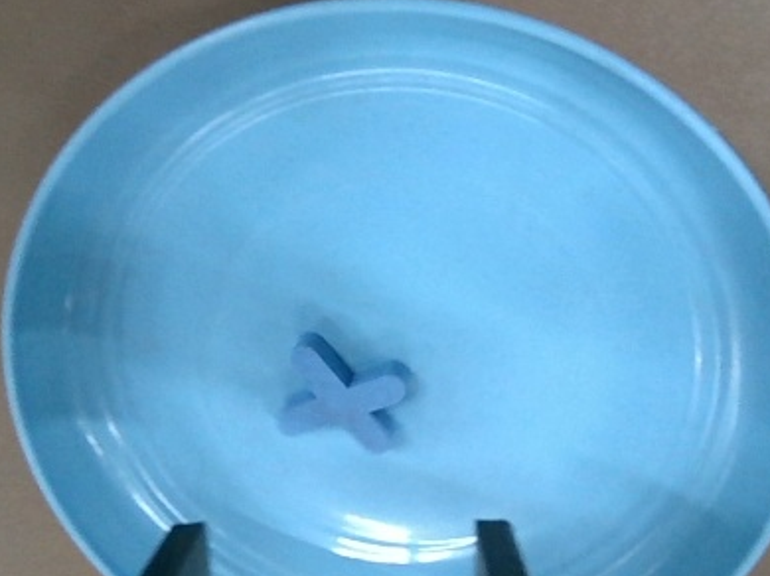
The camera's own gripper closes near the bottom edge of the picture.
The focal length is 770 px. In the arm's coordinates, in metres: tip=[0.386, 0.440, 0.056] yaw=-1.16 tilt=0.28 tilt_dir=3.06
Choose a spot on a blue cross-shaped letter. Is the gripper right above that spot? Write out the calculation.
Blue cross-shaped letter: at (350, 401)
Spot straight below the gripper: (371, 438)
Gap right in the picture ~ -0.006 m
Gap up in the picture ~ 0.011 m
Picture right, in the arm's axes = (cos(yaw), sin(yaw)) = (cos(-1.16), sin(-1.16)) = (0.399, -0.917)
Picture up, in the arm's axes = (-sin(yaw), cos(yaw)) = (0.917, 0.399)
Move = gap right * picture right + gap up * picture up = -0.006 * (0.399, -0.917) + 0.011 * (0.917, 0.399) = (0.008, 0.010) m
Goal = tip + move = (0.386, 0.440) + (0.008, 0.010) = (0.394, 0.450) m
Distance to move = sqrt(0.008**2 + 0.010**2) = 0.013 m
Lined up (within 0.02 m)? 0.013 < 0.02, so yes
